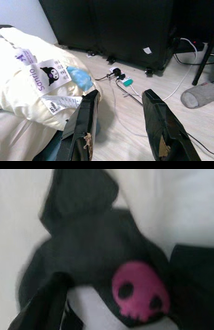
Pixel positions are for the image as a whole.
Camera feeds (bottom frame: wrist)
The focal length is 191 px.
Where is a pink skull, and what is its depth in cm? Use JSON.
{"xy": [139, 293], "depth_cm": 9.1}
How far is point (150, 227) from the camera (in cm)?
9.5
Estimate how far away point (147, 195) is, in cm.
9.4
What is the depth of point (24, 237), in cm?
14.3
